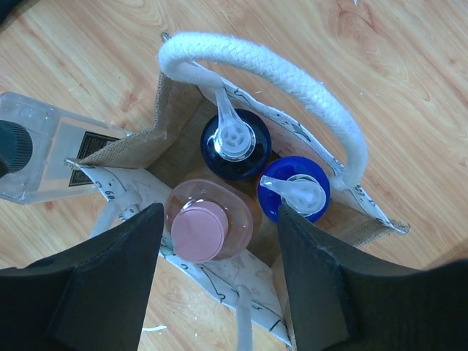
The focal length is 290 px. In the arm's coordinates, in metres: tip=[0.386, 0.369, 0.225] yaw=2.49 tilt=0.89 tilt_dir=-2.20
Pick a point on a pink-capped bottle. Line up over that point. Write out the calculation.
Pink-capped bottle: pixel (213, 219)
Spot straight below the gripper: (221, 208)
Error right in the picture ≈ -0.003 m
Error up in the picture ≈ -0.005 m
Picture right, in the arm's axes = (cos(yaw), sin(yaw)) = (cos(2.49), sin(2.49)) = (-0.795, 0.606)
Picture up, in the arm's axes = (-sin(yaw), cos(yaw)) = (-0.606, -0.795)
Move = error right × picture right + error up × picture up = -0.003 × (-0.795, 0.606) + (-0.005) × (-0.606, -0.795) = (0.005, 0.002) m
Goal = tip + move = (0.386, 0.369) + (0.005, 0.002) = (0.391, 0.371) m
Distance to move = √(0.005² + 0.002²) = 0.005 m
Lined up before moving (within 0.02 m)? 0.005 < 0.02, so yes
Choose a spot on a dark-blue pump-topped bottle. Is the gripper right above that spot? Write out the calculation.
Dark-blue pump-topped bottle: pixel (236, 139)
Spot straight below the gripper: (221, 208)
Error right in the picture ≈ 0.009 m
Error up in the picture ≈ 0.041 m
Picture right, in the arm's axes = (cos(yaw), sin(yaw)) = (cos(2.49), sin(2.49)) = (-0.795, 0.606)
Picture up, in the arm's axes = (-sin(yaw), cos(yaw)) = (-0.606, -0.795)
Move = error right × picture right + error up × picture up = 0.009 × (-0.795, 0.606) + 0.041 × (-0.606, -0.795) = (-0.032, -0.027) m
Goal = tip + move = (0.386, 0.369) + (-0.032, -0.027) = (0.354, 0.342) m
Distance to move = √((-0.032)² + (-0.027)²) = 0.042 m
Lined up (within 0.02 m)? 0.042 ≥ 0.02, so no
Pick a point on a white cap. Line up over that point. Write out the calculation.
White cap: pixel (303, 194)
Spot straight below the gripper: (221, 208)
Error right in the picture ≈ 0.048 m
Error up in the picture ≈ 0.008 m
Picture right, in the arm's axes = (cos(yaw), sin(yaw)) = (cos(2.49), sin(2.49)) = (-0.795, 0.606)
Picture up, in the arm's axes = (-sin(yaw), cos(yaw)) = (-0.606, -0.795)
Move = error right × picture right + error up × picture up = 0.048 × (-0.795, 0.606) + 0.008 × (-0.606, -0.795) = (-0.043, 0.023) m
Goal = tip + move = (0.386, 0.369) + (-0.043, 0.023) = (0.343, 0.392) m
Distance to move = √((-0.043)² + 0.023²) = 0.049 m
Lined up before moving (within 0.02 m)? 0.049 ≥ 0.02, so no
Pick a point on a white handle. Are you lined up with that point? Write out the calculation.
White handle: pixel (186, 47)
Spot straight below the gripper: (221, 208)
Error right in the picture ≈ -0.010 m
Error up in the picture ≈ 0.068 m
Picture right, in the arm's axes = (cos(yaw), sin(yaw)) = (cos(2.49), sin(2.49)) = (-0.795, 0.606)
Picture up, in the arm's axes = (-sin(yaw), cos(yaw)) = (-0.606, -0.795)
Move = error right × picture right + error up × picture up = -0.010 × (-0.795, 0.606) + 0.068 × (-0.606, -0.795) = (-0.033, -0.060) m
Goal = tip + move = (0.386, 0.369) + (-0.033, -0.060) = (0.353, 0.309) m
Distance to move = √((-0.033)² + (-0.060)²) = 0.068 m
Lined up (within 0.02 m)? 0.068 ≥ 0.02, so no
